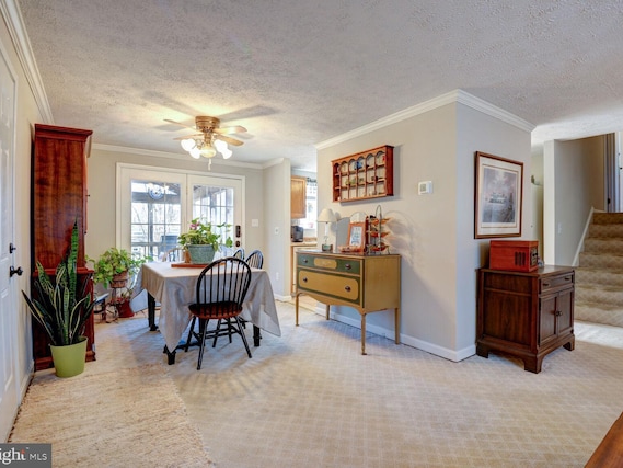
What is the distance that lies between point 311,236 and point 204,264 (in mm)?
3280

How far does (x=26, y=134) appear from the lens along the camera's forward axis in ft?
8.61

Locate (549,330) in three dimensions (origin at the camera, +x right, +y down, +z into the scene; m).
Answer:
(2.01, 0.81, 2.80)

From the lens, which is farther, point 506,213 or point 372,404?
point 506,213

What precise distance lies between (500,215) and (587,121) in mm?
1507

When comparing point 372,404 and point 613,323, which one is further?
point 613,323

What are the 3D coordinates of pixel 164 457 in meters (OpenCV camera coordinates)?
(-0.73, 1.11, 1.74)

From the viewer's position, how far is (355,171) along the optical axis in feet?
13.0

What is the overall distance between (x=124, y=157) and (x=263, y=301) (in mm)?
3203

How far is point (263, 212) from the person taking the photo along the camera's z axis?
605 centimetres

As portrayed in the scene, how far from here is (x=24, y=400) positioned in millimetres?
2312

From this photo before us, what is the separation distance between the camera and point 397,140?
11.4 ft

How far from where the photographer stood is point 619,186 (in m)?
6.05

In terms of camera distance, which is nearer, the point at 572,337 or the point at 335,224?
the point at 572,337

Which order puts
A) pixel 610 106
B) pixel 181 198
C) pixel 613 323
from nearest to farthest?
1. pixel 610 106
2. pixel 613 323
3. pixel 181 198

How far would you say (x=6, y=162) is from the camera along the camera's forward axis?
6.58 feet

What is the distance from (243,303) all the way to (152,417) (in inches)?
50.6

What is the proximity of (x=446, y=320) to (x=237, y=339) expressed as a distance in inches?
82.3

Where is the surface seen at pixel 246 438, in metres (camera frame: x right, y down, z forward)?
(-0.35, 1.11, 1.88)

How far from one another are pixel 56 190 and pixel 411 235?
3124mm

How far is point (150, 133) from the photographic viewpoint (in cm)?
421

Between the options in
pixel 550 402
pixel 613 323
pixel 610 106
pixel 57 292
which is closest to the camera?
pixel 550 402

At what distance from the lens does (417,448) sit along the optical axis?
1757 millimetres
